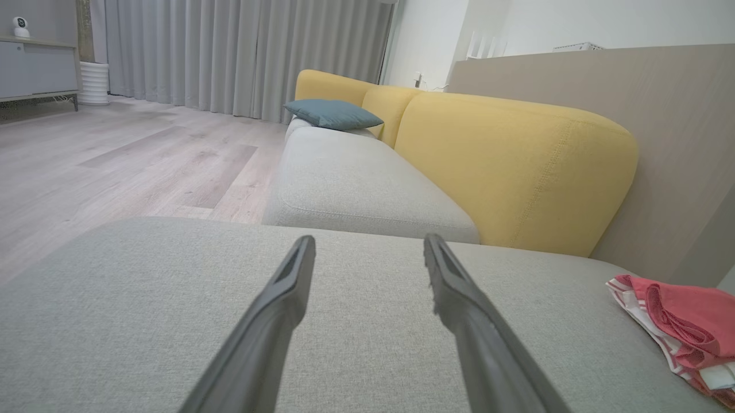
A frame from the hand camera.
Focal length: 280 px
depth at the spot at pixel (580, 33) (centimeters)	119
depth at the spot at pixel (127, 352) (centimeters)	22
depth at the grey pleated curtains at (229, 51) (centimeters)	311
